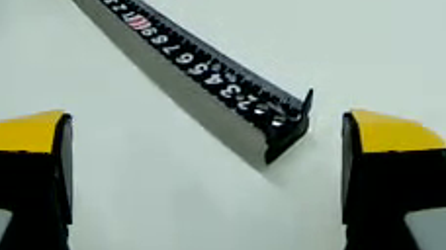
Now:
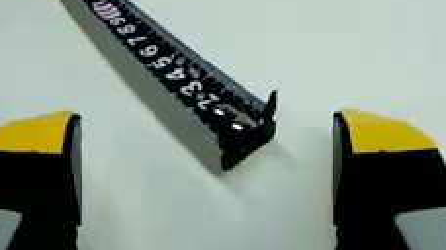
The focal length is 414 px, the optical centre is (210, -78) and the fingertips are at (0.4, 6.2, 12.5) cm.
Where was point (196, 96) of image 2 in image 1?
[236, 98]
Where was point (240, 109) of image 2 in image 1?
[279, 107]
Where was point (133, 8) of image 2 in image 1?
[164, 19]
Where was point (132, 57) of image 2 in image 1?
[169, 65]
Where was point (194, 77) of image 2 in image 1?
[231, 81]
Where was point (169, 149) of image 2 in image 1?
[204, 149]
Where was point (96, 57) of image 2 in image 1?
[129, 66]
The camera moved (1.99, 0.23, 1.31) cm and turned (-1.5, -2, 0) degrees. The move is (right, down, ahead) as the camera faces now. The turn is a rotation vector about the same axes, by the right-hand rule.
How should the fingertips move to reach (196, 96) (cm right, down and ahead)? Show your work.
Same point in image 1: (236, 98)
Lens distortion: large, but it has little effect on this depth
Without the rotation = (236, 98) rotated by (1.5, 2, 0) degrees = (250, 86)
Parallax in x = 250 - 196 = 54 px
Pixels from centre = 250 - 210 = 40 px
Depth = (focal length * move right - pixels from centre * move ahead) / parallax = (414 * 1.99 - 40 * 1.31) / 54 = (823.86 - 52.4) / 54 = 771.46 / 54 = 14.3 cm
Right of the camera: about -0.5 cm
Down from the camera: about 6.4 cm
From the fingertips = (right, down, depth) - fingertips = (-0.5, 6.4, 14.3) - (0.4, 6.2, 12.5) = (-0.9, 0.2, 1.8) cm
If I closed now, would that point be between the fingertips? no
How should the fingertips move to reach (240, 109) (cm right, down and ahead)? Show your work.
Same point in image 1: (279, 107)
Lens distortion: large, but it has little effect on this depth
Without the rotation = (279, 107) rotated by (1.5, 2, 0) degrees = (293, 95)
Parallax in x = 293 - 240 = 53 px
Pixels from centre = 293 - 210 = 83 px
Depth = (focal length * move right - pixels from centre * move ahead) / parallax = (414 * 1.99 - 83 * 1.31) / 53 = (823.86 - 108.73) / 53 = 715.13 / 53 = 13.5 cm
Right of the camera: about 1.1 cm
Down from the camera: about 6.6 cm
From the fingertips = (right, down, depth) - fingertips = (1.1, 6.6, 13.5) - (0.4, 6.2, 12.5) = (0.7, 0.4, 1.0) cm
If I closed now, would that point be between the fingertips? maybe
